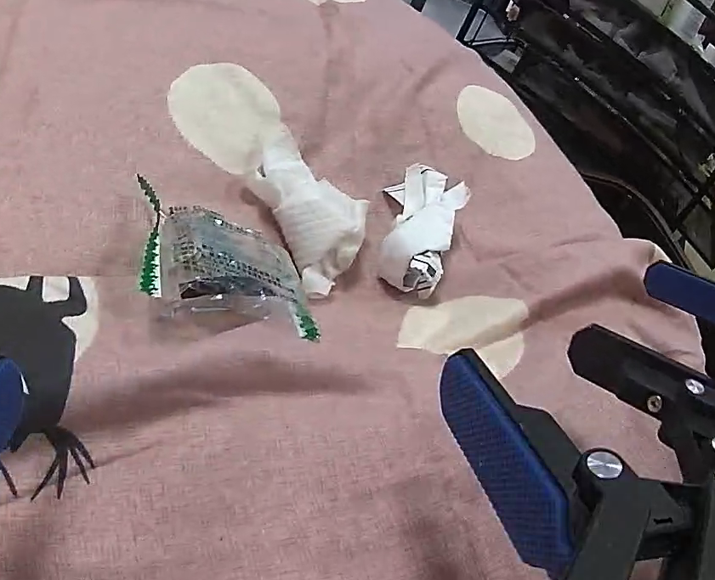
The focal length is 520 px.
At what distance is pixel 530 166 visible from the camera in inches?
12.93

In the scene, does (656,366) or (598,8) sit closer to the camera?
(656,366)

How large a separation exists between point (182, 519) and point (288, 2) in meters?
0.340

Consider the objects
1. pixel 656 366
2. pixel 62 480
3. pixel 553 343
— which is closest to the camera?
pixel 62 480

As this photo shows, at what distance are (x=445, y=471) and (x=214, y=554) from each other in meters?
0.078

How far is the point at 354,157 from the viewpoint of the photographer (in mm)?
303

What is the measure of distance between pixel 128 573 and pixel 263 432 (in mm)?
59

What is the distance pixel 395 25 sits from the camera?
0.362 metres

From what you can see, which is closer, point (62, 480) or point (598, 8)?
point (62, 480)

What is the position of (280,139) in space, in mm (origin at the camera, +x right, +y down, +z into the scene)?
(-41, -82, 273)

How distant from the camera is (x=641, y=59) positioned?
2.083 feet

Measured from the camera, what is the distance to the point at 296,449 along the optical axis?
0.507ft

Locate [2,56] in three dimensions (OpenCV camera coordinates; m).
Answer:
(-0.188, -0.124, 0.213)

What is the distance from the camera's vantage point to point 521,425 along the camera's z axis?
0.308 ft

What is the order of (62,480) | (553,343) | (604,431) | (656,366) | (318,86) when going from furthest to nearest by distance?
(318,86), (553,343), (604,431), (656,366), (62,480)

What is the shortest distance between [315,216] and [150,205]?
79mm

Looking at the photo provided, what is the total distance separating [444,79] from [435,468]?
0.272 m

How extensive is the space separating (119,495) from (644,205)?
0.623m

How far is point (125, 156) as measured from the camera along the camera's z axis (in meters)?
0.208

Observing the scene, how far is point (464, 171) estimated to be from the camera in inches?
12.48

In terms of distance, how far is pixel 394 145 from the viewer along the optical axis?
0.313 metres

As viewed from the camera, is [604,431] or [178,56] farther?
[178,56]

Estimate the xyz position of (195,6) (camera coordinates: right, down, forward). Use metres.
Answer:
(-0.101, -0.186, 0.295)
